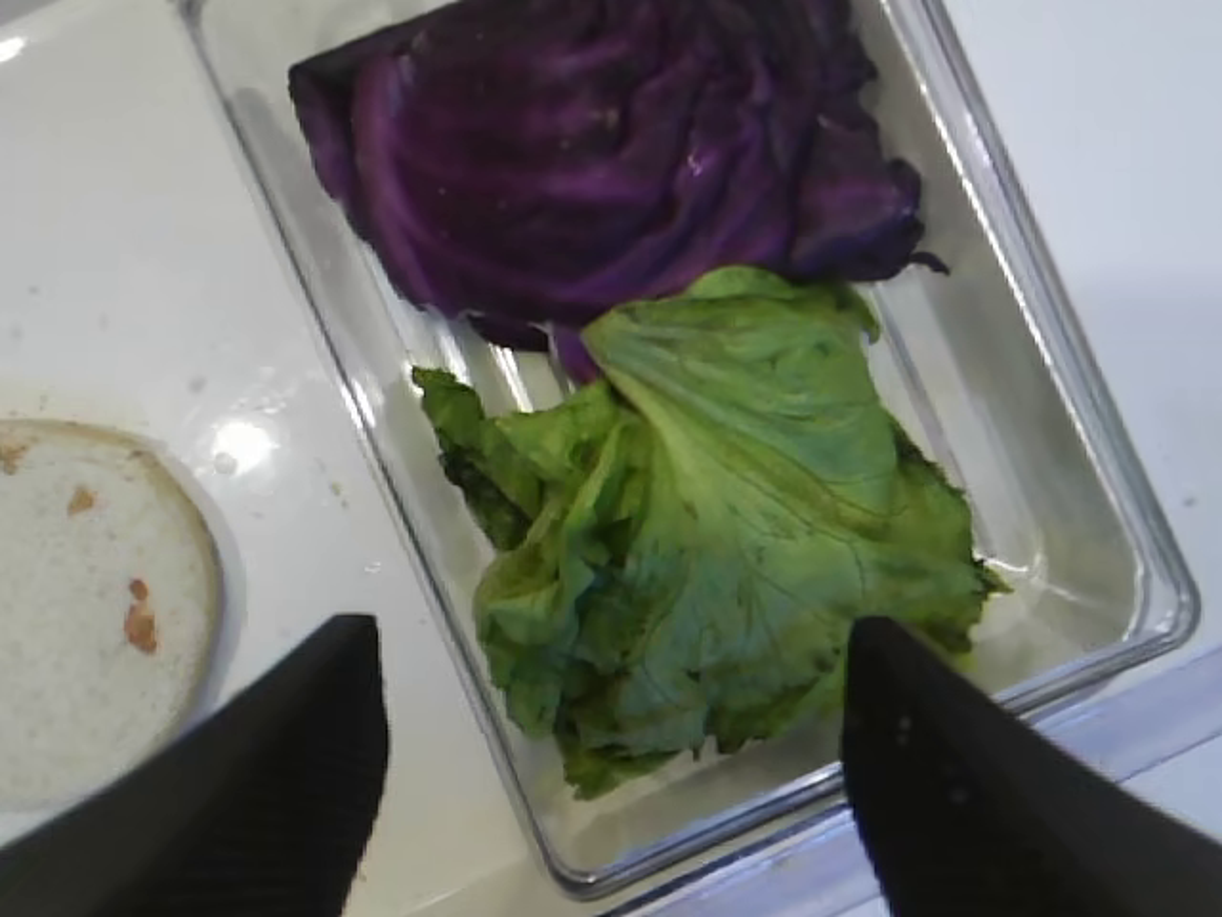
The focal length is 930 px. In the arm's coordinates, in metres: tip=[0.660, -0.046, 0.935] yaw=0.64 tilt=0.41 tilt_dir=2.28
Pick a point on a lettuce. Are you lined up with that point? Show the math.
Lettuce: at (716, 537)
Going straight down, the gripper lands at: (621, 601)
Error right in the picture ≈ 0.020 m
Error up in the picture ≈ 0.013 m
Picture right, in the arm's axes = (cos(yaw), sin(yaw)) = (cos(0.64), sin(0.64)) = (0.802, 0.597)
Picture up, in the arm's axes = (-sin(yaw), cos(yaw)) = (-0.597, 0.802)
Move = error right · picture right + error up · picture up = 0.020 · (0.802, 0.597) + 0.013 · (-0.597, 0.802) = (0.008, 0.022) m
Goal = tip + move = (0.660, -0.046) + (0.008, 0.022) = (0.668, -0.024) m
Length of the move = √(0.008² + 0.022²) = 0.023 m
Lined up (within 0.02 m)? 0.023 ≥ 0.02, so no
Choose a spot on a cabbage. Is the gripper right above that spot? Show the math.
Cabbage: at (611, 161)
Going straight down, the gripper lands at: (621, 601)
Error right in the picture ≈ -0.003 m
Error up in the picture ≈ 0.087 m
Picture right, in the arm's axes = (cos(yaw), sin(yaw)) = (cos(0.64), sin(0.64)) = (0.802, 0.597)
Picture up, in the arm's axes = (-sin(yaw), cos(yaw)) = (-0.597, 0.802)
Move = error right · picture right + error up · picture up = -0.003 · (0.802, 0.597) + 0.087 · (-0.597, 0.802) = (-0.054, 0.068) m
Goal = tip + move = (0.660, -0.046) + (-0.054, 0.068) = (0.606, 0.022) m
Length of the move = √((-0.054)² + 0.068²) = 0.087 m
Lined up (within 0.02 m)? 0.087 ≥ 0.02, so no
